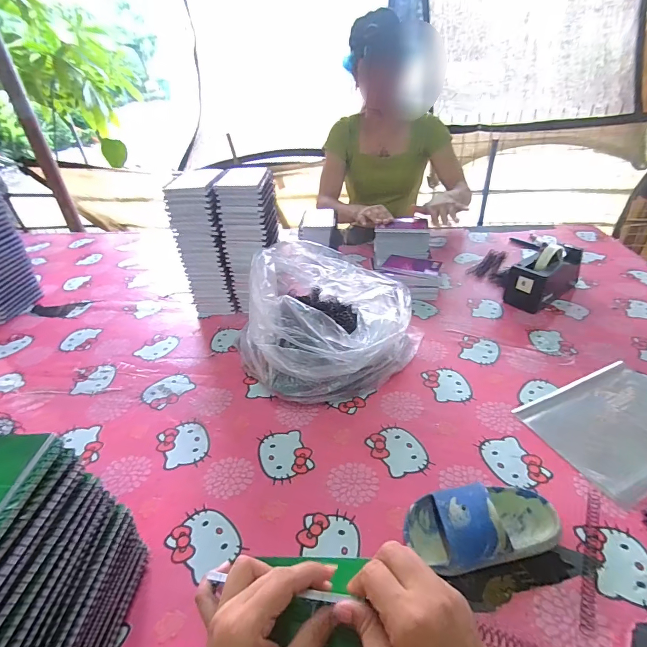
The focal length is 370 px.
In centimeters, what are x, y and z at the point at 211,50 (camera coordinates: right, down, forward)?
(-48.9, -118.9, 163.5)

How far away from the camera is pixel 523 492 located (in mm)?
463

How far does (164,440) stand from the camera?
572 mm

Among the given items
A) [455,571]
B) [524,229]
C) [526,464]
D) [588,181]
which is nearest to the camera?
[455,571]

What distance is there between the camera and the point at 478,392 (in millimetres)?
629

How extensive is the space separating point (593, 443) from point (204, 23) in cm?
198.4

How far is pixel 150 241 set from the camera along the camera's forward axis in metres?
1.248

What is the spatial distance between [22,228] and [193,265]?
175.6cm

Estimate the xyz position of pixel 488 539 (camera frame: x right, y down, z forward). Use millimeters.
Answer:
(174, 227, 395)

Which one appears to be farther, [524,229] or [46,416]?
[524,229]

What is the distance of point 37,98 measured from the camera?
1969 millimetres

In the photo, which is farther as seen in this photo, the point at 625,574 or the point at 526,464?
the point at 526,464

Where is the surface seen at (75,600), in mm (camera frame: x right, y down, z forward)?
(-208, 232, 313)

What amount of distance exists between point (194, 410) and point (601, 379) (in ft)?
2.241

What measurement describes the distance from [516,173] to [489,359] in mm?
1387

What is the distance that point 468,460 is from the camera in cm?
52.3

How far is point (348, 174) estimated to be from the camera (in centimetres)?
130.5

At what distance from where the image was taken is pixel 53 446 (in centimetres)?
30.4

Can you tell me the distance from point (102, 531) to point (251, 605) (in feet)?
0.628

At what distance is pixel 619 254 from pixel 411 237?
1.957 feet

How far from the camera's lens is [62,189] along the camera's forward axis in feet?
5.001

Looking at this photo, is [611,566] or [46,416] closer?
[611,566]

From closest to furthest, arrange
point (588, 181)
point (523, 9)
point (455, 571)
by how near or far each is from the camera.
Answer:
point (455, 571), point (523, 9), point (588, 181)
